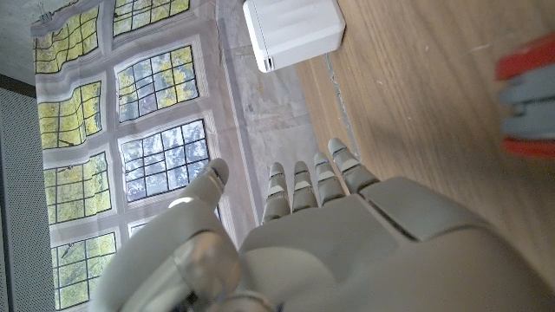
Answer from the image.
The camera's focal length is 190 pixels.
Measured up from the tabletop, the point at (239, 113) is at 18.7 centimetres.
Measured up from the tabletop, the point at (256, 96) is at 12.8 centimetres.
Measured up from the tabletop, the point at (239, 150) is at 21.1 centimetres.
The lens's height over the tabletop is 9.5 centimetres.
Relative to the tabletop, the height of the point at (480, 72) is 0.0 centimetres.
